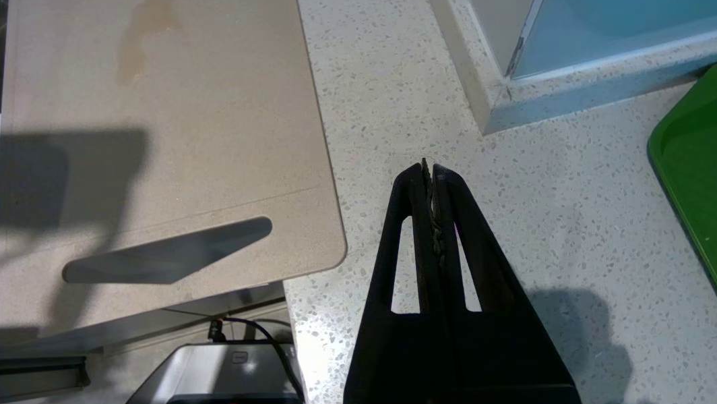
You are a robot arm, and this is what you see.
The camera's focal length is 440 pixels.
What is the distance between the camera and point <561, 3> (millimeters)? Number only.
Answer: 226
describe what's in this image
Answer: A black gripper points over a speckled pale countertop, with a beige board on the left and part of a green object at the right edge.
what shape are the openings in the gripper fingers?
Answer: long, narrow and tapered
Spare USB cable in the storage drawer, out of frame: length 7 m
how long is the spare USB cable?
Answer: 7 m
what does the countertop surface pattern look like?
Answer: It's pale with small grey speckles all over.
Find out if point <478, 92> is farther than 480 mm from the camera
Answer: no
